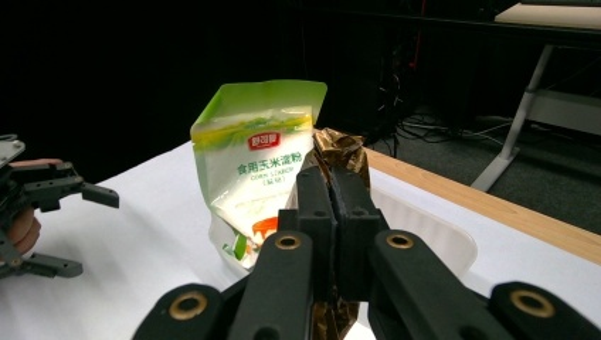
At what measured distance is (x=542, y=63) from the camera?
4.160 feet

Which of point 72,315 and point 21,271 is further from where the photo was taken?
point 72,315

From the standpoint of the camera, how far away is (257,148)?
33.2 cm

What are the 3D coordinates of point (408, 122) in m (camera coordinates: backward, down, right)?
(-1.979, -0.305, 0.701)

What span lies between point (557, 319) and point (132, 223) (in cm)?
46.4

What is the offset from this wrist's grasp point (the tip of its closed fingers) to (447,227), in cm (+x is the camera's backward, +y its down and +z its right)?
(-15.5, 4.4, 12.0)

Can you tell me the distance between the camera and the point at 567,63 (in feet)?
4.680

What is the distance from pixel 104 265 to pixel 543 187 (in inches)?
67.80

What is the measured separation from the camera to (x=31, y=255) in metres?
0.281

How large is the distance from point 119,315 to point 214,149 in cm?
19.9

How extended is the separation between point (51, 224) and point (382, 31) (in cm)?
149.9

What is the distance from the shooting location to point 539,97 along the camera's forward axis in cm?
137.0

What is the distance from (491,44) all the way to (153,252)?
197.2 cm

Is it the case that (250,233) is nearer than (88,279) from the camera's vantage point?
Yes

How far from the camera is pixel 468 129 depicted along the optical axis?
1.799 m

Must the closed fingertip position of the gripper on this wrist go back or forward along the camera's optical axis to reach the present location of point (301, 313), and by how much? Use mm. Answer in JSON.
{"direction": "back", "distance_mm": 62}

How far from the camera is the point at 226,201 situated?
1.045 ft

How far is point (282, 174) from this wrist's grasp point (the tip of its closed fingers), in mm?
225

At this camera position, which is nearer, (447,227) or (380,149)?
(447,227)

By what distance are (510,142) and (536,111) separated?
17.6 cm

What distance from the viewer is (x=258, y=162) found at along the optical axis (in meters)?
0.335

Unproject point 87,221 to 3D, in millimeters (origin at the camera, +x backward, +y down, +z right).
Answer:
(-428, 73, -298)

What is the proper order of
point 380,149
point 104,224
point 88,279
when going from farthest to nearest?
1. point 380,149
2. point 104,224
3. point 88,279

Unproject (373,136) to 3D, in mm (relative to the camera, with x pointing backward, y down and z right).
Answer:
(-1797, -194, 429)

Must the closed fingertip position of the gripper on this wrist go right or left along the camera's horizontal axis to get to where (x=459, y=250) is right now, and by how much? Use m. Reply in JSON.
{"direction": "right", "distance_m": 0.128}

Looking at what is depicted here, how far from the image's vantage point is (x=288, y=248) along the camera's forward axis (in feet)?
0.222

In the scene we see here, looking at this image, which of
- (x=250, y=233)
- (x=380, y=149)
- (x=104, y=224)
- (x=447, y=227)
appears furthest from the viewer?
(x=380, y=149)
